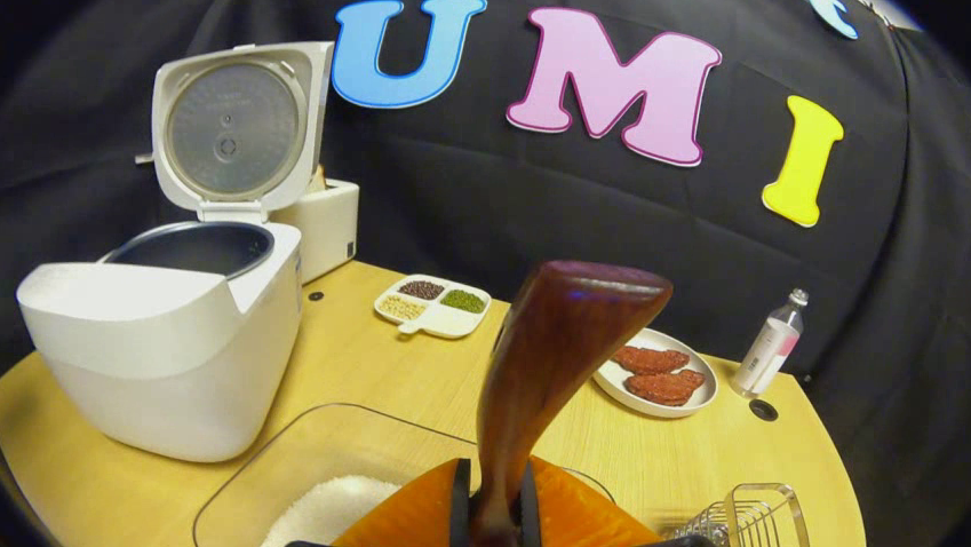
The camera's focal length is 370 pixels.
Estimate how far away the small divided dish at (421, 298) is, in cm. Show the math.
Physical size: about 17.0 cm
Edges: (375, 300), (486, 311)
Size in the image = sqrt((486 - 375)^2 + (311 - 300)^2) = 112 px
Depth = focal length * physical size / size in the image = 370 * 17.0 / 112 = 56.2 cm
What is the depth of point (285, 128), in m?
0.32
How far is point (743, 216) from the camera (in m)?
0.55
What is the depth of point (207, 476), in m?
0.21
